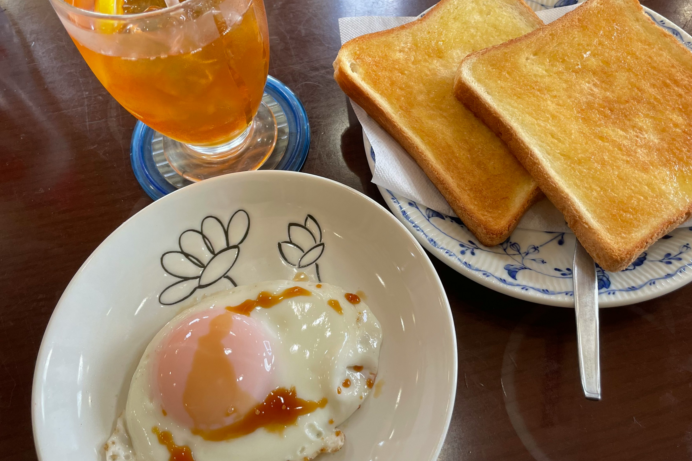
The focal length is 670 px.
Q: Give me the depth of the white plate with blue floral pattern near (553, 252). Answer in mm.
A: 328
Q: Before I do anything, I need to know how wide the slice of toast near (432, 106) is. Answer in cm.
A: 10.9
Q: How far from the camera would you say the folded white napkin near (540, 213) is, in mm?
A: 347
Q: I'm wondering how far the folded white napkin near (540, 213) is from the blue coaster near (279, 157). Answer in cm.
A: 14.1
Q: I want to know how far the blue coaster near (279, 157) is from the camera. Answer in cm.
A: 36.3
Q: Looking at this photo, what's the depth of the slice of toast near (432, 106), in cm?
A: 37.3
